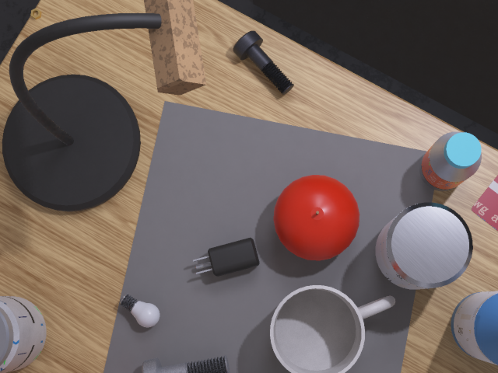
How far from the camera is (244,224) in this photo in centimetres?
83.5

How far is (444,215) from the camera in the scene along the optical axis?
0.716 metres

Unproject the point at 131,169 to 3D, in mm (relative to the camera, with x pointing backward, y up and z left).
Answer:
(-837, 18, 118)

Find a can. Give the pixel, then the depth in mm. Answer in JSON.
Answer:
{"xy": [424, 247], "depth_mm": 713}

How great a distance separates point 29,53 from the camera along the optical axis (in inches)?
21.83

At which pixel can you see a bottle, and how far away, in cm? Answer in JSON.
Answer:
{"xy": [450, 161], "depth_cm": 72.4}

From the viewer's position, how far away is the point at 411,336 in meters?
0.812

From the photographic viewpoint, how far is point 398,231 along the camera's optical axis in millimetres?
717

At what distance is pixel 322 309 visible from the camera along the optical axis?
32.11 inches

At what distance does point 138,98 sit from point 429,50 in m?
0.815

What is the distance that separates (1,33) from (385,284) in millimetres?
1320

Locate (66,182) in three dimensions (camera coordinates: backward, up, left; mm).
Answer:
(-835, 4, 183)

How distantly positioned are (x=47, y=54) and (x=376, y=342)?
1.468 feet

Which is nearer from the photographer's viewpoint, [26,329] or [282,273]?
[26,329]

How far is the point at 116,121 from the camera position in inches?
33.07

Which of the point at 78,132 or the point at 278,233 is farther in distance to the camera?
the point at 78,132

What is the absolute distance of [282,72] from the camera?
837mm

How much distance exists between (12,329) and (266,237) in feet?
0.846

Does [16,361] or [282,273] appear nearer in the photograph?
[16,361]
